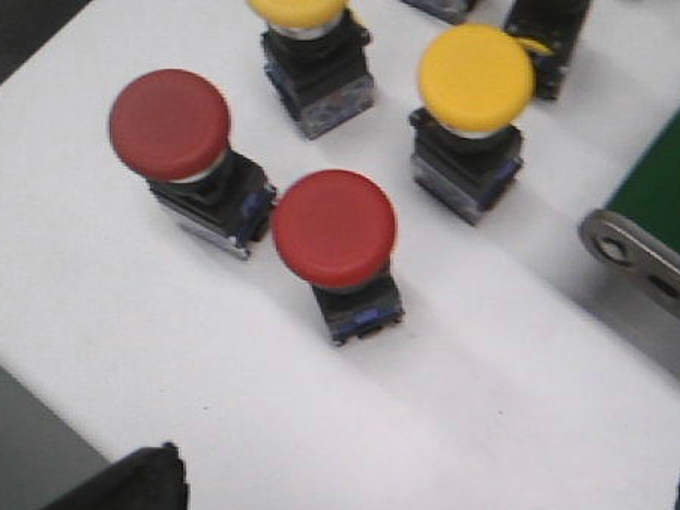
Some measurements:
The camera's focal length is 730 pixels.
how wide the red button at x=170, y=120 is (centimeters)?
3.6 centimetres
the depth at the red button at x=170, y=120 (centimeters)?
23.2 centimetres
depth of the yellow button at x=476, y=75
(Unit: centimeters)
23.7 centimetres
